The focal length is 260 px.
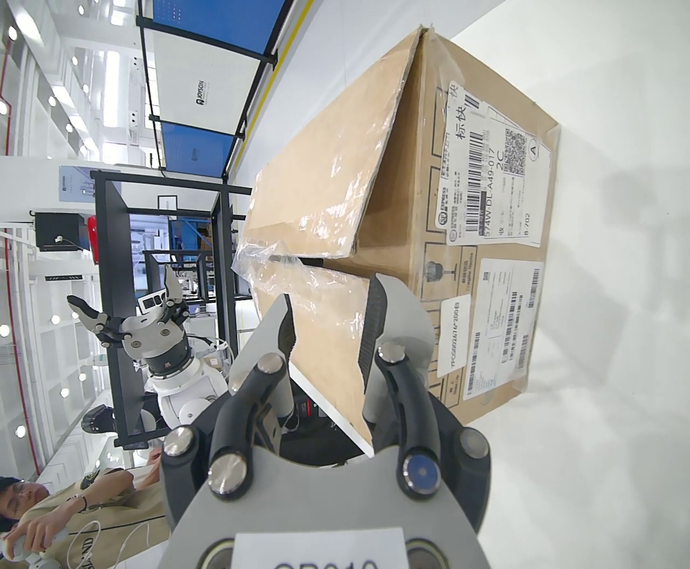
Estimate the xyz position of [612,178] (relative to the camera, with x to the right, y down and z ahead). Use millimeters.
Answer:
(199, -78, 171)

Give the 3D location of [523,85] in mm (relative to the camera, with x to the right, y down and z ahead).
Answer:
(168, -181, 217)

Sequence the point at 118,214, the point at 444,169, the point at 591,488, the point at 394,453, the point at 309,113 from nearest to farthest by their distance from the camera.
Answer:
1. the point at 394,453
2. the point at 444,169
3. the point at 591,488
4. the point at 118,214
5. the point at 309,113

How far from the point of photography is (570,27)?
18.0 cm

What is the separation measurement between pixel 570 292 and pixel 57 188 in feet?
13.647

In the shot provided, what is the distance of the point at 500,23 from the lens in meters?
0.228

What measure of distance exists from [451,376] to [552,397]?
0.128m

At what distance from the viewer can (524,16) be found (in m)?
0.208

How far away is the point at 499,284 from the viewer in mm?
180

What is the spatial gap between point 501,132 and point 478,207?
0.164 ft

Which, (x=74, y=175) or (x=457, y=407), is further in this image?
(x=74, y=175)

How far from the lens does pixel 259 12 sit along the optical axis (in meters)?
1.827

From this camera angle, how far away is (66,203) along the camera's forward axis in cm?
268.2

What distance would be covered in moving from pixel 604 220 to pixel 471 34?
238mm

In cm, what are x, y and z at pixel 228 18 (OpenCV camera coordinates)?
(-82.8, -204.7, 182.8)

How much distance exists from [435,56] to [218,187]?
84.7 cm

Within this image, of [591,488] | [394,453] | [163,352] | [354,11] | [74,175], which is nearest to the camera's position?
[394,453]

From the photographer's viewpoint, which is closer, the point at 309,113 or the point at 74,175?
the point at 309,113

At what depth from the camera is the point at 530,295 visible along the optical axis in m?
0.208

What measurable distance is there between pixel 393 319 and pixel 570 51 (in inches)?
10.93

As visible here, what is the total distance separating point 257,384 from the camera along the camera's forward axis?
77 millimetres

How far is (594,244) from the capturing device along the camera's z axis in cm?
18.5

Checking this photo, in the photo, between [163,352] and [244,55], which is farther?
[244,55]
